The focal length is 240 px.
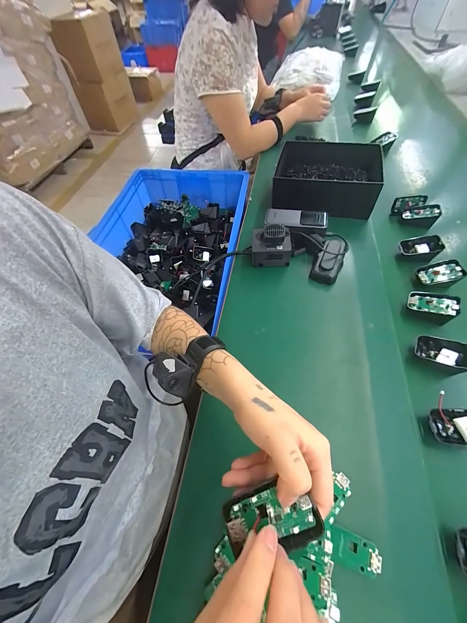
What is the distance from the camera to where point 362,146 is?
0.61 metres

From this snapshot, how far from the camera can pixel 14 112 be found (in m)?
1.78

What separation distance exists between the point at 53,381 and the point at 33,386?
1.6 centimetres

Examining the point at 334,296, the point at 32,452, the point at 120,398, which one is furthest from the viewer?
the point at 334,296

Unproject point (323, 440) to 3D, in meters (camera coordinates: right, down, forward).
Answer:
(0.078, 0.111, 0.209)

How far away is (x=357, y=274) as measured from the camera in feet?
1.61

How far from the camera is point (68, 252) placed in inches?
8.53

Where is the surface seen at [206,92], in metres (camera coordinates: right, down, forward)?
(-0.077, -0.628, 0.695)

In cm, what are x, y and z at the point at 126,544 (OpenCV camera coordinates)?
(-14.4, 31.4, 32.6)

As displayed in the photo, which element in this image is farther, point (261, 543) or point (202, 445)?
point (202, 445)

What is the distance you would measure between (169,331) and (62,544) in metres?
0.22

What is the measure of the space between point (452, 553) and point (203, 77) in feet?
3.46

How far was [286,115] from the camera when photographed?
2.671 ft

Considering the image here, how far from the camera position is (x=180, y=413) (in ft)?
1.37

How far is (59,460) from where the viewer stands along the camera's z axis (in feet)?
0.64

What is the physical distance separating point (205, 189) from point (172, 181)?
0.12 metres

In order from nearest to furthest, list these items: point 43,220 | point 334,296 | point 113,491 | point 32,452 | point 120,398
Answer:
1. point 32,452
2. point 43,220
3. point 120,398
4. point 113,491
5. point 334,296

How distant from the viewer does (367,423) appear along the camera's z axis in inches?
12.48

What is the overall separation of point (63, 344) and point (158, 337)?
0.465 ft

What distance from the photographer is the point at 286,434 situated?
18.5 cm

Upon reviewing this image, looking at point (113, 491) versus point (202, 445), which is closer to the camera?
point (113, 491)

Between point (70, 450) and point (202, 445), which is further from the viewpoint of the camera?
point (202, 445)

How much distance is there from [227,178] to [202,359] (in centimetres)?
73.7
